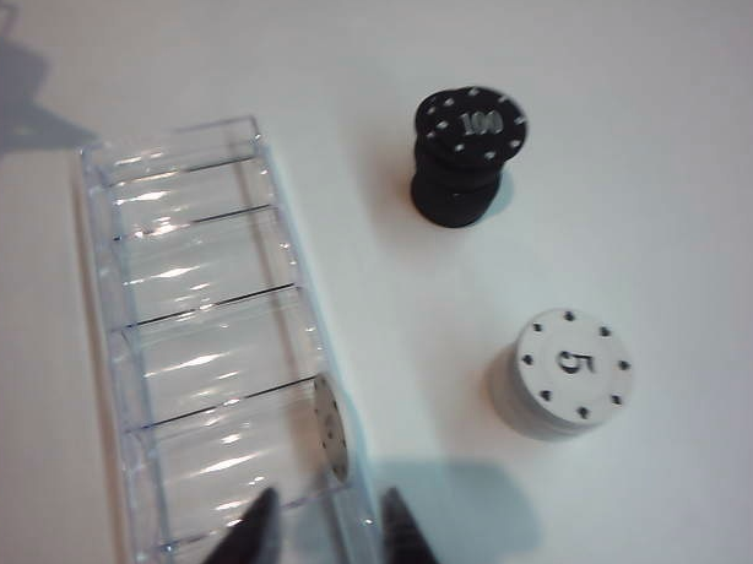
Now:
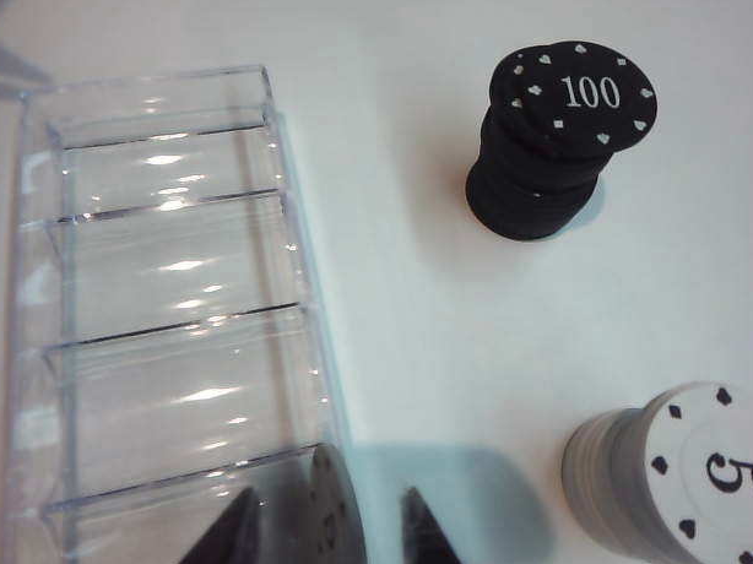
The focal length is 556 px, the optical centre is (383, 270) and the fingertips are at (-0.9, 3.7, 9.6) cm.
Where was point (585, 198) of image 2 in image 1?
[493, 192]
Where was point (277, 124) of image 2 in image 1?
[265, 155]
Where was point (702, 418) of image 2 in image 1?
[555, 330]
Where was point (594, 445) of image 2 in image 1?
[502, 360]
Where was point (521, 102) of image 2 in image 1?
[435, 133]
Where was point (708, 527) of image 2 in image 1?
[558, 394]
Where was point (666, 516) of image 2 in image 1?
[532, 389]
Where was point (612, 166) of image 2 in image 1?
[513, 164]
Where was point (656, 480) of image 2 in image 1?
[525, 368]
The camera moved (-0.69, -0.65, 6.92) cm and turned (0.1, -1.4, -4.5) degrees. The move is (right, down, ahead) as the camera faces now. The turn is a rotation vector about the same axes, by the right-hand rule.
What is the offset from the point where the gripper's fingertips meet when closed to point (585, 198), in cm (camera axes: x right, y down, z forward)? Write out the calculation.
Match in image 1: (493, 192)
Lens distortion: small
Corrected for the turn = (493, 192) rotated by (-0.1, 1.4, 4.5) degrees = (513, 202)
Parallax in x = 513 - 585 = -72 px
Pixels from centre = 513 - 383 = 130 px
Depth = (focal length * move right - pixels from centre * move ahead) / parallax = (556 * (-0.69) - 130 * 6.92) / (-72) = (-383.64 - 899.6) / (-72) = -1283.24 / (-72) = 17.8 cm
Right of the camera = (x - centre x) * depth / focal length = (585 - 383) * 17.8 / 556 = 6.5 cm
Down from the camera = (y - centre y) * depth / focal length = (198 - 270) * 17.8 / 556 = -2.3 cm
Offset = (right, down, depth) - fingertips = (6.5, -2.3, 17.8) - (-0.9, 3.7, 9.6) = (7.4, -6.0, 8.2) cm
If I closed now, would that point be between the fingertips? no
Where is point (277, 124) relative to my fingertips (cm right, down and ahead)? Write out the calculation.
Match in image 1: (265, 155)
Lens distortion: small
Corrected for the turn = (265, 155) rotated by (-0.1, 1.4, 4.5) degrees = (288, 148)
Parallax in y = 148 - 124 = 24 px
Pixels from centre = 148 - 270 = -122 px
Depth = (focal length * move down - pixels from centre * move ahead) / parallax = (556 * (-0.65) - (-122) * 6.92) / 24 = (-361.4 - (-844.24)) / 24 = 482.84 / 24 = 20.1 cm
Right of the camera = (x - centre x) * depth / focal length = (277 - 383) * 20.1 / 556 = -3.8 cm
Down from the camera = (y - centre y) * depth / focal length = (124 - 270) * 20.1 / 556 = -5.3 cm
Offset = (right, down, depth) - fingertips = (-3.8, -5.3, 20.1) - (-0.9, 3.7, 9.6) = (-2.9, -9.0, 10.5) cm
If I closed now, would that point be between the fingertips? no
